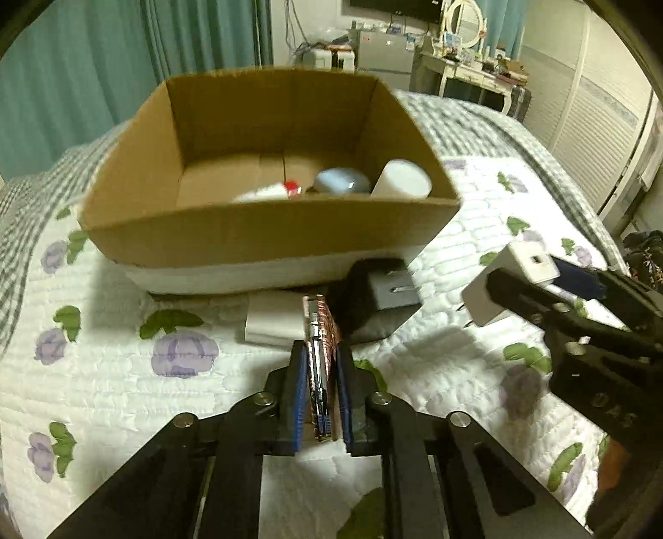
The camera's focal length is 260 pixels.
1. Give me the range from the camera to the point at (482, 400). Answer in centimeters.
13.5 cm
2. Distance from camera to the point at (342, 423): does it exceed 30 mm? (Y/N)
Y
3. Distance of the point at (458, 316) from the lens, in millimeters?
204 mm
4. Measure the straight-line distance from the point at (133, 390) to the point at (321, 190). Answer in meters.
0.232 m
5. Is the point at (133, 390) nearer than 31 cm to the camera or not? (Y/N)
Y
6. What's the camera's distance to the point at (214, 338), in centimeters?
17.4 cm
